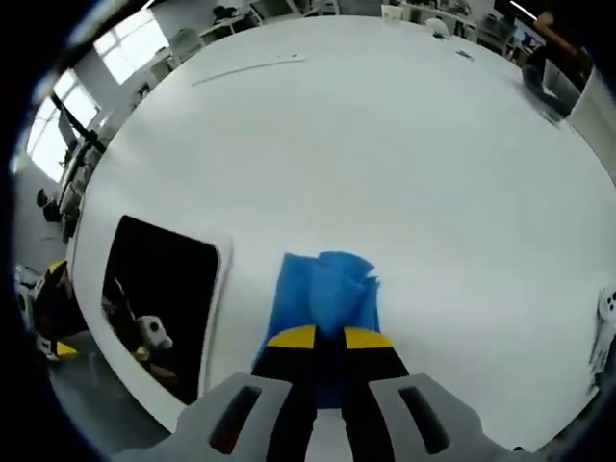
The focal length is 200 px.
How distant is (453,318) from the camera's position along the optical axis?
0.381ft

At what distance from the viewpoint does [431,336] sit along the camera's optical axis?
115 mm

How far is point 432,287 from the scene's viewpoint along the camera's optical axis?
12.7 centimetres

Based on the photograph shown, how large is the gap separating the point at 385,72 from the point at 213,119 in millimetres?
264

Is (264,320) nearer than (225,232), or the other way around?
(264,320)

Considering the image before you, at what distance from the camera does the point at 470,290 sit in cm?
12.0

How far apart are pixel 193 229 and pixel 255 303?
0.313 feet

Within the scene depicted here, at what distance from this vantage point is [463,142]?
164mm

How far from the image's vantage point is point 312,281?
0.115 meters

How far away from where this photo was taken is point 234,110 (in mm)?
224

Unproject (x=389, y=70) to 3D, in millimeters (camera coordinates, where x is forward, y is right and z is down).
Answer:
(223, 108, -254)

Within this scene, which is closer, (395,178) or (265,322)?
(265,322)

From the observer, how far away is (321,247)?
146 mm

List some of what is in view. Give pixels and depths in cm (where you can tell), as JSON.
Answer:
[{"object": "table", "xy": [385, 144], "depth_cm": 17.1}, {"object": "mirror", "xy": [154, 298]}, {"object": "cleaning cloth", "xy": [325, 294], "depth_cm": 10.7}]

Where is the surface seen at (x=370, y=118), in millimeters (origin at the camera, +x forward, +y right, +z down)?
(185, 53, -123)

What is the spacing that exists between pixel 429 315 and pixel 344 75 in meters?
0.307

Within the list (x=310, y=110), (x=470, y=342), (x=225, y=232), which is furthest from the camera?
(x=310, y=110)

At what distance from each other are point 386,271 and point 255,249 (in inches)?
3.91
